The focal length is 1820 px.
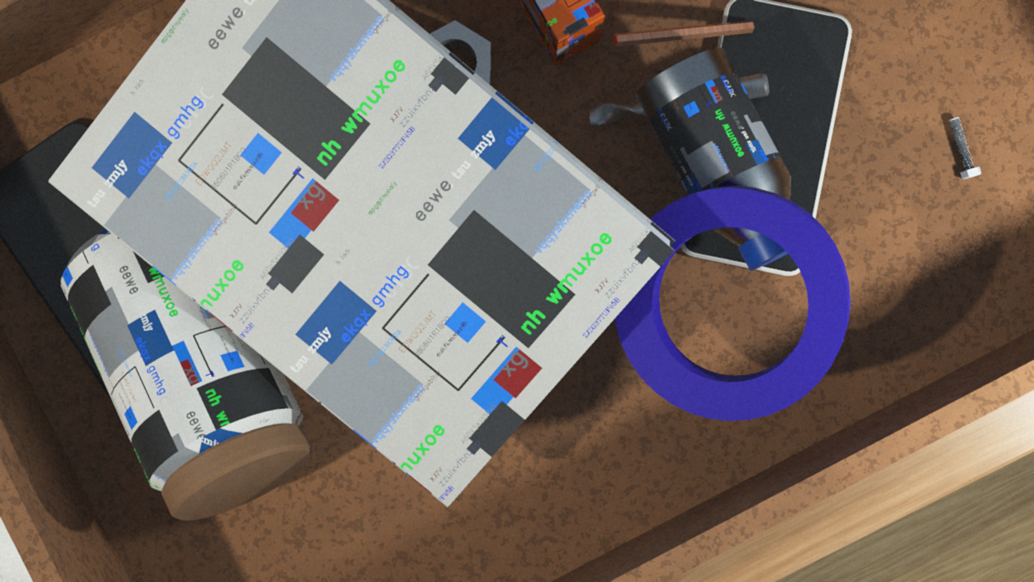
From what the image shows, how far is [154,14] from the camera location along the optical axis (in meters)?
0.988

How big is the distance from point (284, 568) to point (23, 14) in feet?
1.044

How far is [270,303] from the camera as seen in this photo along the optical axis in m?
0.875

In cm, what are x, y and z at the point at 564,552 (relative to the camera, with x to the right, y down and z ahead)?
(2.5, 14.0, 97.4)

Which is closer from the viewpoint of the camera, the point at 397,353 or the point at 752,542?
the point at 397,353

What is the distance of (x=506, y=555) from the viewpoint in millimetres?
974

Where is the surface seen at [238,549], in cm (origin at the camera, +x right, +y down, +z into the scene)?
(-14.9, 13.8, 97.5)

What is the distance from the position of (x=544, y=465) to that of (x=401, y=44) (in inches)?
10.12

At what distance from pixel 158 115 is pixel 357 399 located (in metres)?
0.165

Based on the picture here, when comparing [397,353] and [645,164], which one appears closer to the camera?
[397,353]

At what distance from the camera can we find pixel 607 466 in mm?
976

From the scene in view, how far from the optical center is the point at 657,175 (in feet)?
3.224

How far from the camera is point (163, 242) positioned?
0.873 meters

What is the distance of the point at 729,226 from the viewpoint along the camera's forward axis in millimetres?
882

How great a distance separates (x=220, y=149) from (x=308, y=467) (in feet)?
0.661

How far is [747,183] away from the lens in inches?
35.56
